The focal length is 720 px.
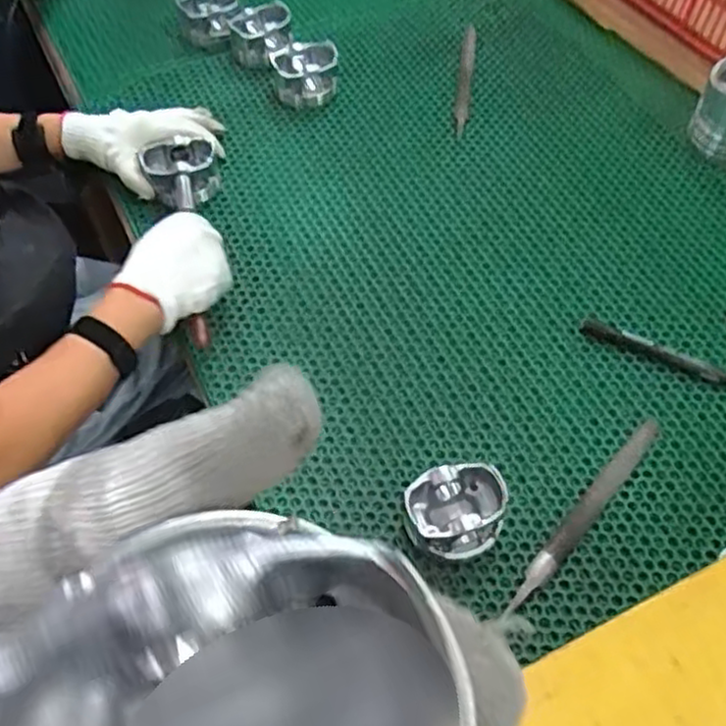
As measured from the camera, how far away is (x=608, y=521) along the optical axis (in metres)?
0.614

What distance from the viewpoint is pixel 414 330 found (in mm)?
726

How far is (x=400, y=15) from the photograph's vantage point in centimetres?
100.3

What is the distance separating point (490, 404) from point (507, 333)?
0.086 m

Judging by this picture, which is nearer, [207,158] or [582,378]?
[582,378]

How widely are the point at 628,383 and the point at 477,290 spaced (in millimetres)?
176

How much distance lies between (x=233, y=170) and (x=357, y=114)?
177mm

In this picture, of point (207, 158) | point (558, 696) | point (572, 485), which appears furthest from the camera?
point (207, 158)

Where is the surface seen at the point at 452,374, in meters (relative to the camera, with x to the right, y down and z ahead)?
(0.087, 0.011, 0.696)

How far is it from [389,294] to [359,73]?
0.361 meters

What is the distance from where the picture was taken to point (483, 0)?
1.014m

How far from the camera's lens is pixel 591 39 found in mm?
982

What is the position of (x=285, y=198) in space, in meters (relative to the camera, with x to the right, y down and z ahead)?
(-0.089, -0.188, 0.825)

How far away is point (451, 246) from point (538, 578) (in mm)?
362

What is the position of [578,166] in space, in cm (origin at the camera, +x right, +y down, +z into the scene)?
(25.4, -23.2, 85.0)

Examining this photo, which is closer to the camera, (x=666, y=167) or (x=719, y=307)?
(x=719, y=307)

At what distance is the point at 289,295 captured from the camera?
753mm

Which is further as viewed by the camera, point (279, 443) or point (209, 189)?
point (209, 189)

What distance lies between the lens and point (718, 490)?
63.3cm

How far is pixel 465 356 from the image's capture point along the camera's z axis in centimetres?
70.7

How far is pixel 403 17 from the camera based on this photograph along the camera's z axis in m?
1.002

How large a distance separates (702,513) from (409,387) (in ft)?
0.915

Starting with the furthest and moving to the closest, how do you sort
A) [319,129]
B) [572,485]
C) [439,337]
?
[319,129], [439,337], [572,485]
